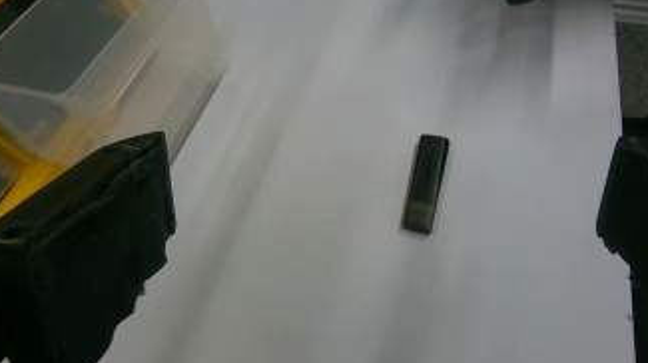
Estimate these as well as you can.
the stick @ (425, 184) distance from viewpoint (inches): 10
